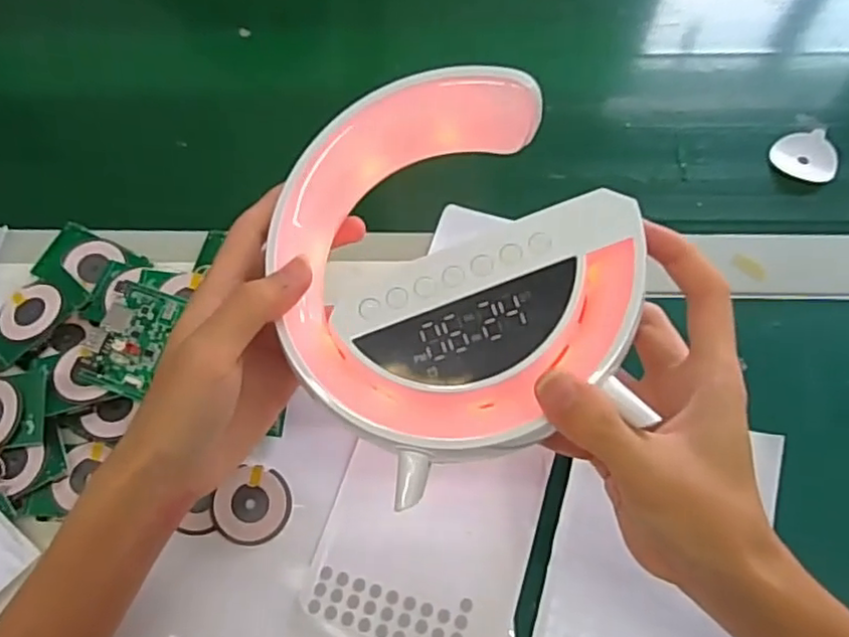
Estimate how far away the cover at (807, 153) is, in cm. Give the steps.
Edges: (767, 156), (838, 156)
True size: about 4.7 cm
Size in pixels = 838 - 767 = 71 px
Focal length: about 650 px
Distance from the camera = focal length * true size / size in pixels = 650 * 4.7 / 71 = 43.0 cm
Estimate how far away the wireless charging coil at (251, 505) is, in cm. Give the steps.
Edges: (251, 465), (251, 546)
True size: about 4.3 cm
Size in pixels = 546 - 465 = 81 px
Distance from the camera = focal length * true size / size in pixels = 650 * 4.3 / 81 = 34.5 cm
